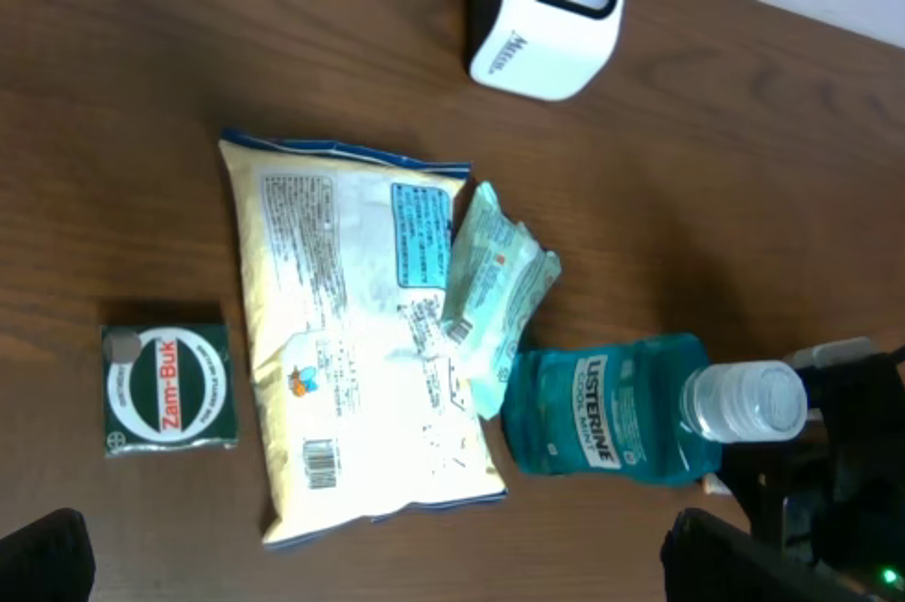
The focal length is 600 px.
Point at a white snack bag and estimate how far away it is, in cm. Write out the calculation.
Pixel: (344, 205)
Opposite edges: (343, 144), (384, 513)
Apparent size = sqrt((384 - 343)^2 + (513 - 144)^2) = 371 px
Physical size: about 19.4 cm
Distance from the camera = focal length * physical size / apparent size = 600 * 19.4 / 371 = 31.4 cm
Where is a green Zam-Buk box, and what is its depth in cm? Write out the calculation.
Pixel: (168, 361)
Opposite edges: (106, 390), (232, 383)
Apparent size = sqrt((232 - 106)^2 + (390 - 383)^2) = 126 px
Physical size: about 5.8 cm
Distance from the camera = focal length * physical size / apparent size = 600 * 5.8 / 126 = 27.6 cm
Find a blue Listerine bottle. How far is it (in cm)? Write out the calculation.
Pixel: (628, 409)
Opposite edges: (646, 339), (663, 484)
Apparent size = sqrt((663 - 646)^2 + (484 - 339)^2) = 146 px
Physical size: about 6.9 cm
Distance from the camera = focal length * physical size / apparent size = 600 * 6.9 / 146 = 28.4 cm
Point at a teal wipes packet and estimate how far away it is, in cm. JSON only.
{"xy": [505, 270], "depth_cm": 36.1}
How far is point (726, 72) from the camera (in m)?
0.514
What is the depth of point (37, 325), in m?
0.298
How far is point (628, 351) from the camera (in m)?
0.300
